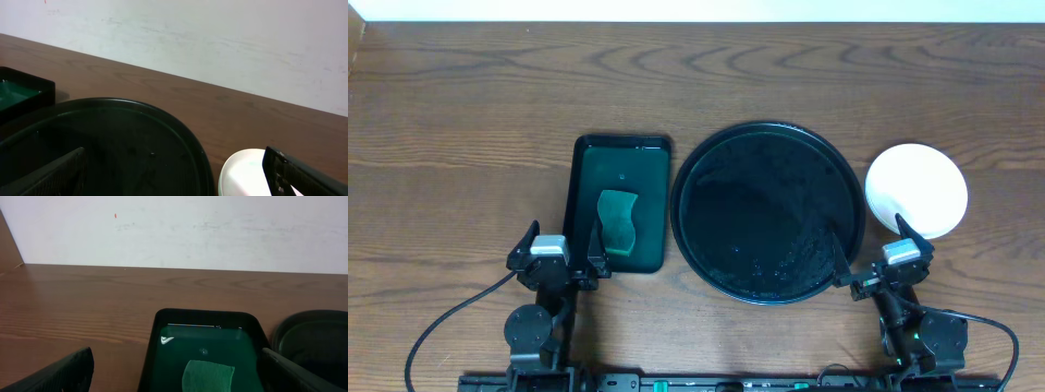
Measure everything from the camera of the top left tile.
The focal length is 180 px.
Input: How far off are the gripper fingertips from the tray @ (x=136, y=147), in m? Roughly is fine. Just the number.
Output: 0.25
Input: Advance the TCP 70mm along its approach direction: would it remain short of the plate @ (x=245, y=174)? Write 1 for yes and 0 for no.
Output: 1
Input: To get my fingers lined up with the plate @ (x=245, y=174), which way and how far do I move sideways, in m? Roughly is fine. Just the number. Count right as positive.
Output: +0.13
